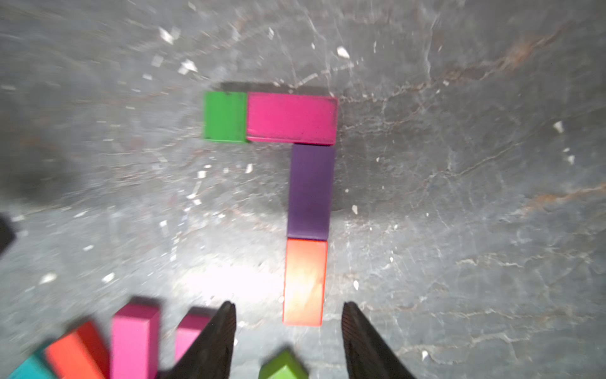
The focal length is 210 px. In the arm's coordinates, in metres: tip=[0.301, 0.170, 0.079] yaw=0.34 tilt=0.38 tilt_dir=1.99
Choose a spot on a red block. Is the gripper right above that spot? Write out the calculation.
Red block: pixel (76, 354)
Going straight down, the gripper lands at: (295, 258)
Error right in the picture ~ -0.171 m
Error up in the picture ~ -0.078 m
Picture right, in the arm's axes = (cos(yaw), sin(yaw)) = (cos(0.34), sin(0.34)) = (0.943, 0.333)
Picture up, in the arm's axes = (-sin(yaw), cos(yaw)) = (-0.333, 0.943)
Move = error right * picture right + error up * picture up = -0.171 * (0.943, 0.333) + (-0.078) * (-0.333, 0.943) = (-0.135, -0.130) m
Target = tip + move = (0.301, 0.170) + (-0.135, -0.130) = (0.166, 0.040) m
Distance to move = sqrt((-0.135)**2 + (-0.130)**2) = 0.187 m
Lined up (within 0.02 m)? 0.187 >= 0.02, so no
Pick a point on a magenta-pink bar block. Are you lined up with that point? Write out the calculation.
Magenta-pink bar block: pixel (289, 119)
Going straight down, the gripper lands at: (295, 258)
Error right in the picture ~ -0.005 m
Error up in the picture ~ 0.090 m
Picture right, in the arm's axes = (cos(yaw), sin(yaw)) = (cos(0.34), sin(0.34)) = (0.943, 0.333)
Picture up, in the arm's axes = (-sin(yaw), cos(yaw)) = (-0.333, 0.943)
Move = error right * picture right + error up * picture up = -0.005 * (0.943, 0.333) + 0.090 * (-0.333, 0.943) = (-0.035, 0.083) m
Target = tip + move = (0.301, 0.170) + (-0.035, 0.083) = (0.266, 0.253) m
Distance to move = sqrt((-0.035)**2 + 0.083**2) = 0.090 m
Lined up (within 0.02 m)? 0.090 >= 0.02, so no
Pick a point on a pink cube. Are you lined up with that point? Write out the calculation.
Pink cube: pixel (192, 325)
Going straight down, the gripper lands at: (295, 258)
Error right in the picture ~ -0.079 m
Error up in the picture ~ -0.054 m
Picture right, in the arm's axes = (cos(yaw), sin(yaw)) = (cos(0.34), sin(0.34)) = (0.943, 0.333)
Picture up, in the arm's axes = (-sin(yaw), cos(yaw)) = (-0.333, 0.943)
Move = error right * picture right + error up * picture up = -0.079 * (0.943, 0.333) + (-0.054) * (-0.333, 0.943) = (-0.057, -0.077) m
Target = tip + move = (0.301, 0.170) + (-0.057, -0.077) = (0.244, 0.093) m
Distance to move = sqrt((-0.057)**2 + (-0.077)**2) = 0.096 m
Lined up (within 0.02 m)? 0.096 >= 0.02, so no
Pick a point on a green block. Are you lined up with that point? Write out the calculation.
Green block: pixel (226, 105)
Going straight down, the gripper lands at: (295, 258)
Error right in the picture ~ -0.048 m
Error up in the picture ~ 0.098 m
Picture right, in the arm's axes = (cos(yaw), sin(yaw)) = (cos(0.34), sin(0.34)) = (0.943, 0.333)
Picture up, in the arm's axes = (-sin(yaw), cos(yaw)) = (-0.333, 0.943)
Move = error right * picture right + error up * picture up = -0.048 * (0.943, 0.333) + 0.098 * (-0.333, 0.943) = (-0.078, 0.076) m
Target = tip + move = (0.301, 0.170) + (-0.078, 0.076) = (0.223, 0.246) m
Distance to move = sqrt((-0.078)**2 + 0.076**2) = 0.109 m
Lined up (within 0.02 m)? 0.109 >= 0.02, so no
